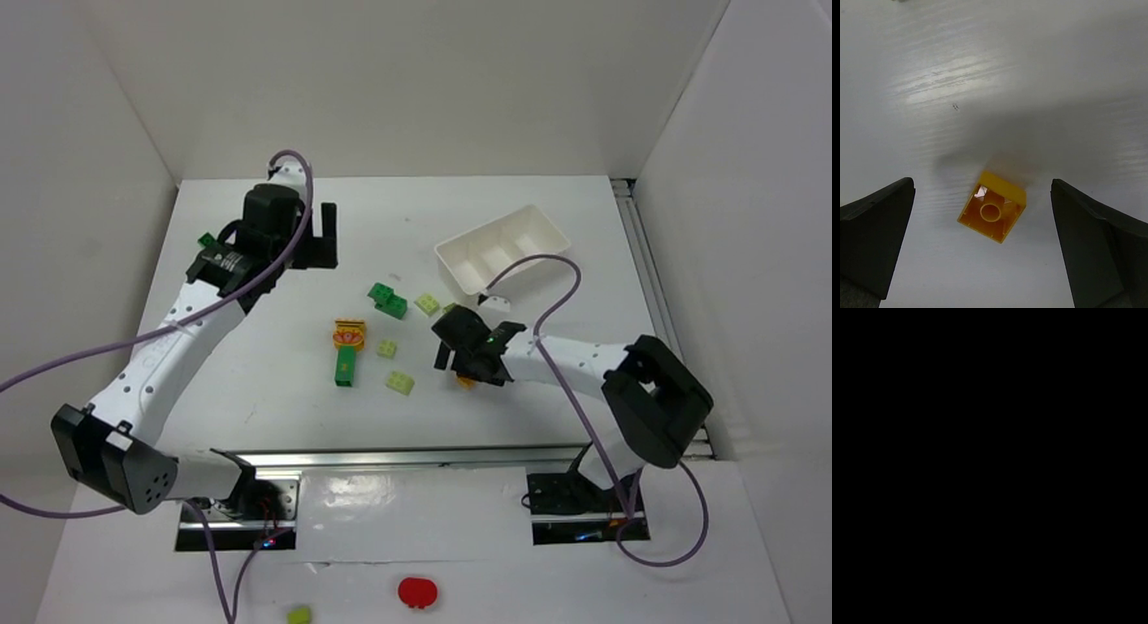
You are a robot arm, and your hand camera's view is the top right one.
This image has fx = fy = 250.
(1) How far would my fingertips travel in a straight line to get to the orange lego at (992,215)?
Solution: About 0.8 in.
